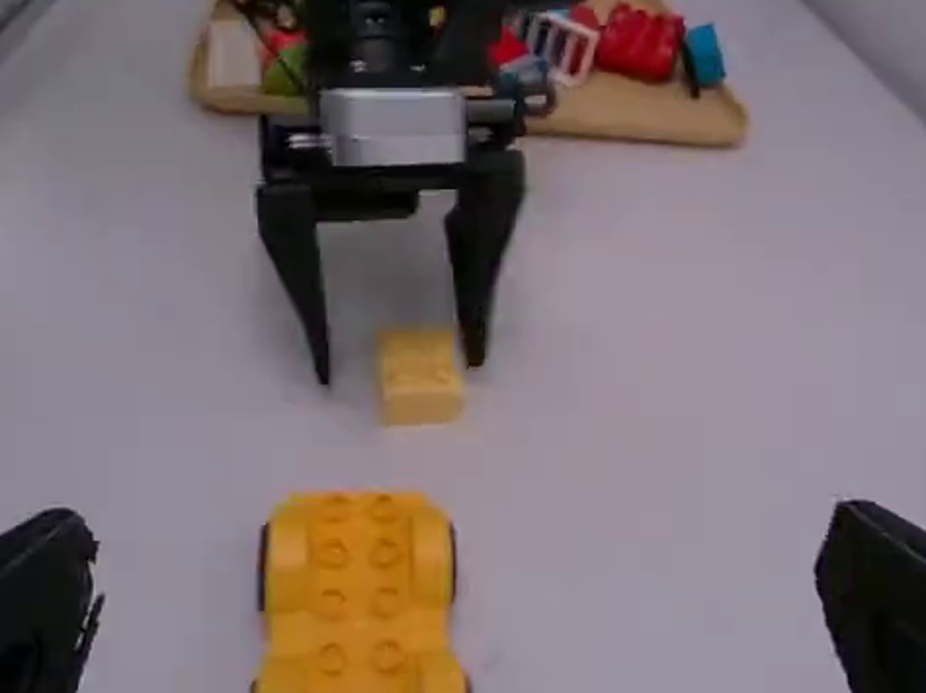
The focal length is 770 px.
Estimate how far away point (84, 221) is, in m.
0.378
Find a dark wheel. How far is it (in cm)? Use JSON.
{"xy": [264, 537], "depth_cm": 24.0}
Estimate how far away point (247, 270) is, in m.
0.366
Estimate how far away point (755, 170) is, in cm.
50.1
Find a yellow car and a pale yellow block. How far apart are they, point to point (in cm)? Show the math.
Yellow car: pixel (356, 567), depth: about 23.5 cm
Pale yellow block: pixel (420, 362), depth: about 30.8 cm
Difference across the image: about 5.7 cm
Depth difference = 30.8 - 23.5 = 7.3 cm
Distance = sqrt(difference across the image^2 + depth difference^2) = sqrt(5.7^2 + 7.3^2) = 9.3 cm
